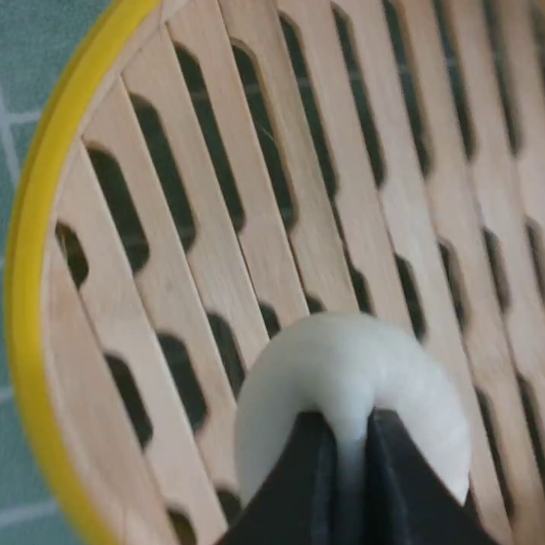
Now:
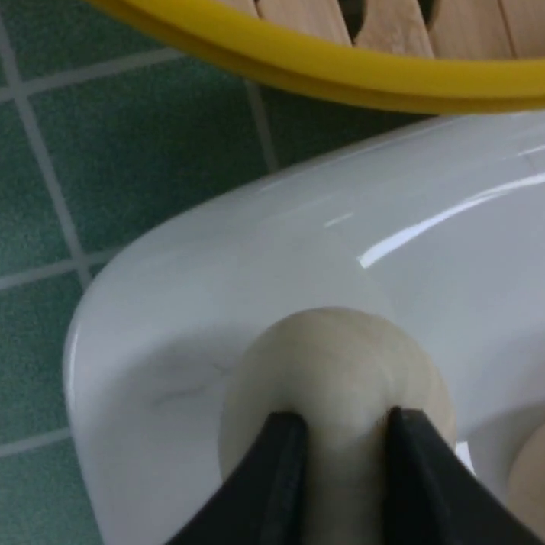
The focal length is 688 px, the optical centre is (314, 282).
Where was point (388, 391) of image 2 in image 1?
moved
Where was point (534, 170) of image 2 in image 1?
out of view
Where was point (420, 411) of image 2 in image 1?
on the gripper
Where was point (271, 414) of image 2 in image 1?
on the gripper
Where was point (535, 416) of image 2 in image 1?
out of view
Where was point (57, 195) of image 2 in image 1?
out of view
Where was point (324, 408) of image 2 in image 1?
moved
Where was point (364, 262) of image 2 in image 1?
out of view
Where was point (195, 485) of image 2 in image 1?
out of view
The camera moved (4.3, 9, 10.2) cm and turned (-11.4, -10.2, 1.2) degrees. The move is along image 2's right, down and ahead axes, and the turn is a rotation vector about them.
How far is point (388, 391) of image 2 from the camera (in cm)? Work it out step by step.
In image 1: it moved, so can't triangulate
Estimated depth ≈ 10.9 cm
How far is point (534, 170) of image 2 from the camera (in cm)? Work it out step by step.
In image 1: out of view, so can't triangulate
Estimated depth ≈ 15.3 cm
